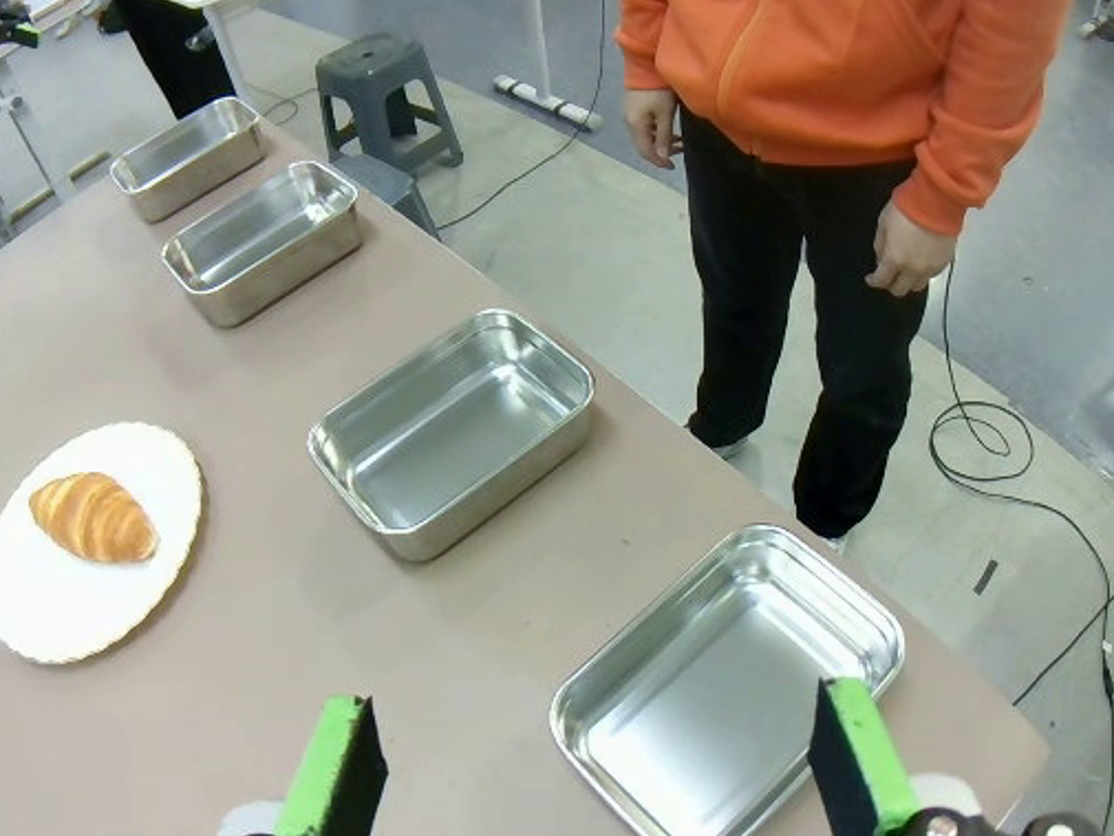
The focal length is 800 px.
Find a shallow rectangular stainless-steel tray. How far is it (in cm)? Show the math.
Position in the image: (689, 720)
Opposite edges: (611, 805), (842, 574)
Apparent size = sqrt((842 - 611)^2 + (805 - 574)^2) = 327 px
Physical size: about 18.4 cm
Distance from the camera = focal length * physical size / apparent size = 800 * 18.4 / 327 = 45.0 cm
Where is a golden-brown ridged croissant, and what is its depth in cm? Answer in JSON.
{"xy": [84, 510], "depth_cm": 54.6}
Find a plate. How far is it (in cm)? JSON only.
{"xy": [60, 605], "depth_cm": 53.3}
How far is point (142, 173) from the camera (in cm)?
84.8
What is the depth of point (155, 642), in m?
0.518
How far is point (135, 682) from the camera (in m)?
0.502
